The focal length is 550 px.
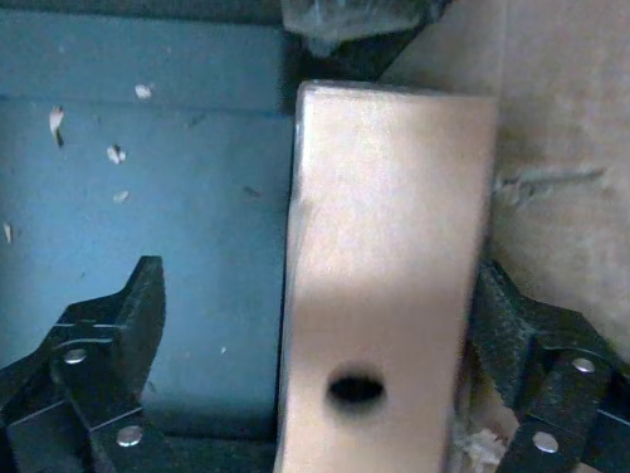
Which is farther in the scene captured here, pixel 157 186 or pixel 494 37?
pixel 157 186

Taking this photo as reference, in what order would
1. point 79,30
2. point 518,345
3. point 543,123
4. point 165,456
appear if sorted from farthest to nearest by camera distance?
point 79,30
point 543,123
point 518,345
point 165,456

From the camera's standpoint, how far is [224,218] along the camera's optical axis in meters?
0.29

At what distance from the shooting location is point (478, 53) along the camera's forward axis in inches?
7.23

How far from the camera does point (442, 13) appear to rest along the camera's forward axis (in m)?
0.21

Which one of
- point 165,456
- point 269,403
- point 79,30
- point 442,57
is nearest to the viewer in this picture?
point 165,456

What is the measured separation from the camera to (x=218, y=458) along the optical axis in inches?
11.29

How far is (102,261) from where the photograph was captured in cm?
29.0

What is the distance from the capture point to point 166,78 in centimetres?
25.8

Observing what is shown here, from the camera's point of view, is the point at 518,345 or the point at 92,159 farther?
the point at 92,159

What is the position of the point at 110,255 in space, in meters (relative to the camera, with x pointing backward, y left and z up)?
(-0.290, 0.111, -0.011)

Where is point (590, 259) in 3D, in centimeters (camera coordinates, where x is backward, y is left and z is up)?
(-13.3, -6.5, -0.6)

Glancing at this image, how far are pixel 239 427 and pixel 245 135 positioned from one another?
0.16 m

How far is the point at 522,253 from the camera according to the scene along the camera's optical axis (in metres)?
0.16

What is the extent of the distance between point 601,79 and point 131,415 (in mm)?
126

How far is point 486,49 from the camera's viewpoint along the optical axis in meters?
0.18

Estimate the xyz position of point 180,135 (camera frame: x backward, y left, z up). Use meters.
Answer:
(-0.283, 0.070, 0.052)

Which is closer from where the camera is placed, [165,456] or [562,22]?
[165,456]

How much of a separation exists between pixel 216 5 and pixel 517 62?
0.434ft

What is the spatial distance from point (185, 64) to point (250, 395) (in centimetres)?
17.8

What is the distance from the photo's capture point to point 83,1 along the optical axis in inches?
9.12

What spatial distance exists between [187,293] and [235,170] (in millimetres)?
72

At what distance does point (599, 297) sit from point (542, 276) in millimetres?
19
